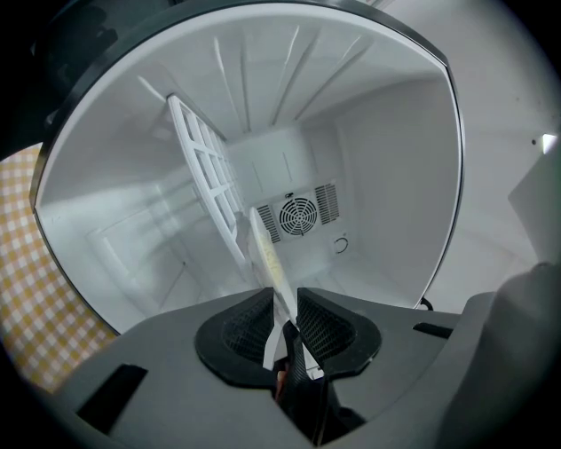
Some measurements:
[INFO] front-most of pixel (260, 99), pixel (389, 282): pixel (260, 99)
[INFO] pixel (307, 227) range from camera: 28.7 centimeters
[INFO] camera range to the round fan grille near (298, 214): 26.9 centimeters
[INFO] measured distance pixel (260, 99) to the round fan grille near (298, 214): 20.5 centimeters
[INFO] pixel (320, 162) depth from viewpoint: 24.3 centimeters
